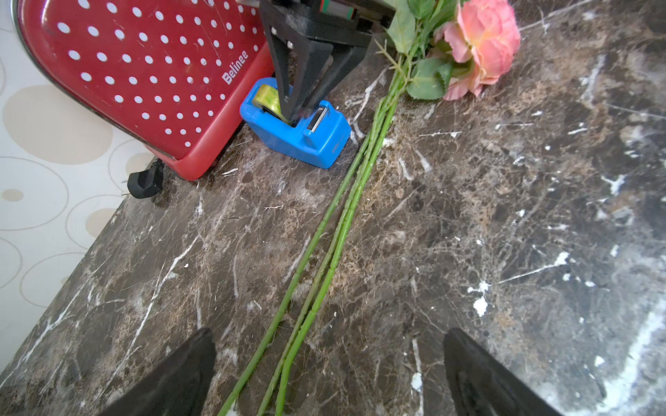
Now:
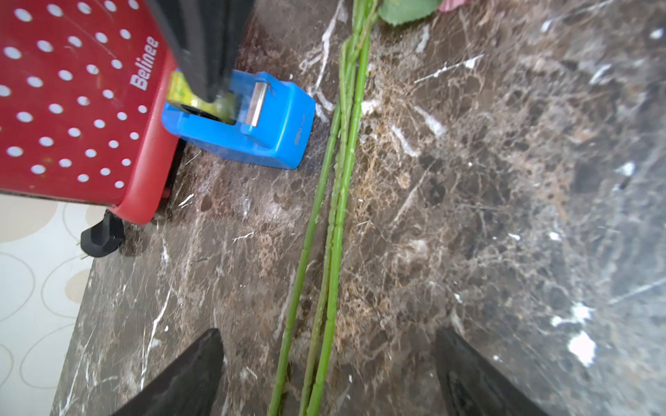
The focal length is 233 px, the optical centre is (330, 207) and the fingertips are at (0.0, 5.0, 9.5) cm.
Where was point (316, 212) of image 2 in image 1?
[337, 199]
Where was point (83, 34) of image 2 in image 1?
[207, 39]
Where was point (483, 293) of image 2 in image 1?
[432, 268]
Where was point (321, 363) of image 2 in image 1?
[316, 301]
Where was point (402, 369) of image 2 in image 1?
[372, 310]
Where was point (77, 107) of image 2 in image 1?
[184, 83]
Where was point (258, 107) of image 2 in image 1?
[318, 121]
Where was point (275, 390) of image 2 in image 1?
[275, 318]
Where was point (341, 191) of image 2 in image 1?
[358, 188]
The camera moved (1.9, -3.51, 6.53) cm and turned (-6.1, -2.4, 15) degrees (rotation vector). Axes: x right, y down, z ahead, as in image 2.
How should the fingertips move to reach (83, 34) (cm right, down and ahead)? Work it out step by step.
Match in image 1: (207, 39)
Lens distortion: small
Corrected for the turn = (207, 39) rotated by (6.1, 2.4, -15) degrees = (166, 43)
Shift in x = 166 - 83 = 83 px
Pixels from centre = 166 - 330 = -164 px
Depth = (focal length · move right - pixels from centre · move ahead) / shift = (233 · 1.9 - (-164) · 6.53) / 83 = (442.7 - (-1070.92)) / 83 = 1513.62 / 83 = 18.2 cm
Right of the camera ≈ -19.4 cm
Down from the camera ≈ -12.7 cm
From the fingertips = (right, down, depth) - fingertips = (-19.4, -12.7, 18.2) - (0.0, 5.0, 9.5) = (-19.4, -17.7, 8.7) cm
Is that point where the fingertips would close? no
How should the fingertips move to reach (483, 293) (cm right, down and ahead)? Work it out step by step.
Match in image 1: (432, 268)
Lens distortion: small
Corrected for the turn = (432, 268) rotated by (6.1, 2.4, -15) degrees = (451, 214)
Shift in y = 214 - 293 = -79 px
Pixels from centre = 214 - 207 = 7 px
Depth = (focal length · move down - pixels from centre · move ahead) / shift = (233 · (-3.51) - 7 · 6.53) / (-79) = (-817.83 - 45.71) / (-79) = -863.54 / (-79) = 10.9 cm
Right of the camera ≈ 7.2 cm
Down from the camera ≈ 3.8 cm
From the fingertips = (right, down, depth) - fingertips = (7.2, 3.8, 10.9) - (0.0, 5.0, 9.5) = (7.2, -1.2, 1.4) cm
Is that point where the fingertips would close? no
